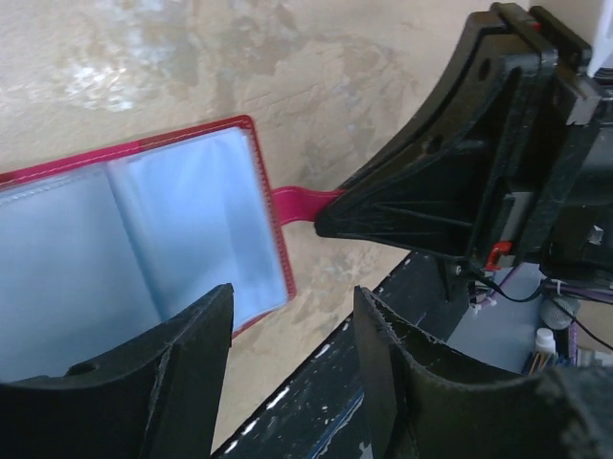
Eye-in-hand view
**Question:** With the surface at column 542, row 56 as zero, what's the depth of the surface at column 147, row 147?
**Answer:** 1.3 inches.

